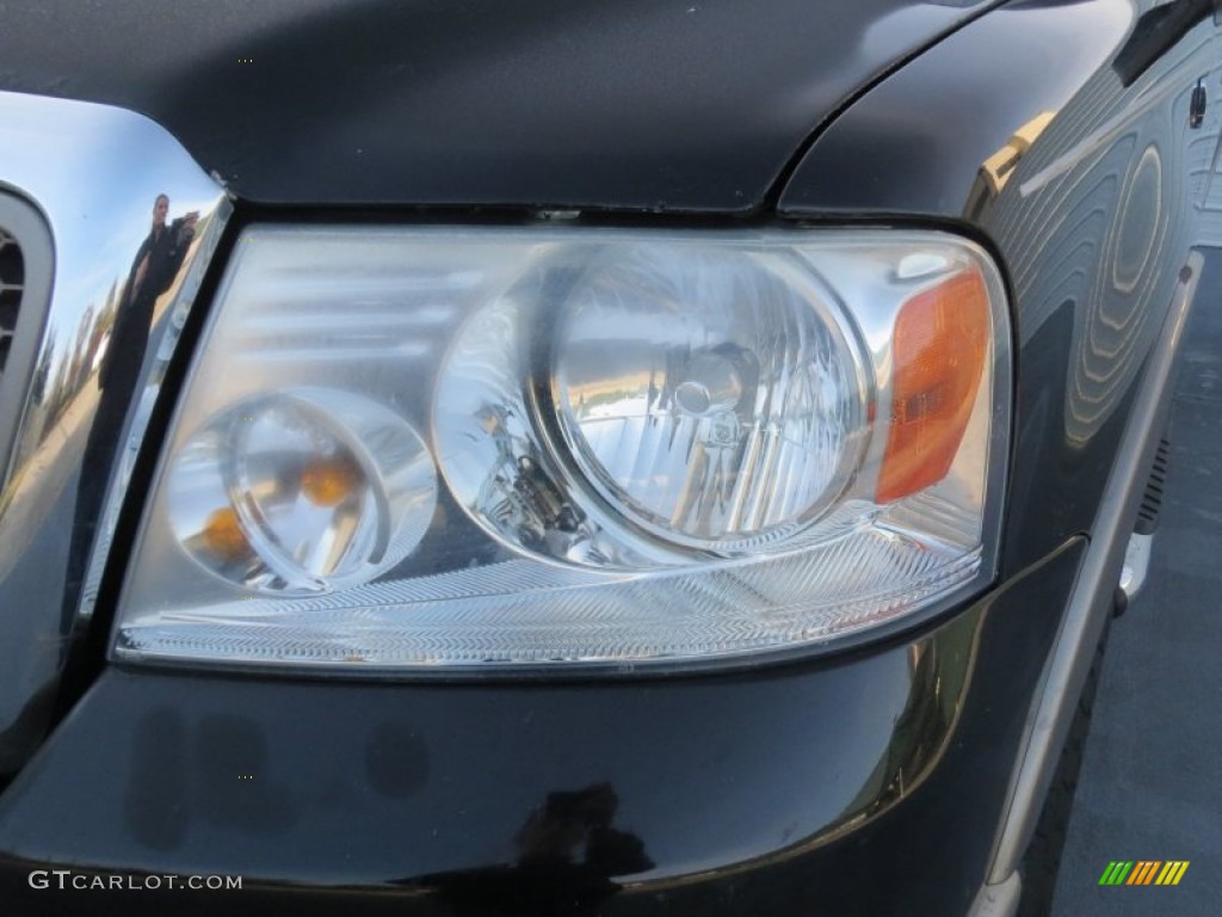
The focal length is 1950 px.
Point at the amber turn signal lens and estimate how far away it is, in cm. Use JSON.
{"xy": [934, 383], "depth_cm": 102.7}
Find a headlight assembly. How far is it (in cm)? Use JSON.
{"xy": [572, 448], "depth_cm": 102.7}
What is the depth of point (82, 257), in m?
0.984
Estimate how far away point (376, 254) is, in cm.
101.7
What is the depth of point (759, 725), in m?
0.975
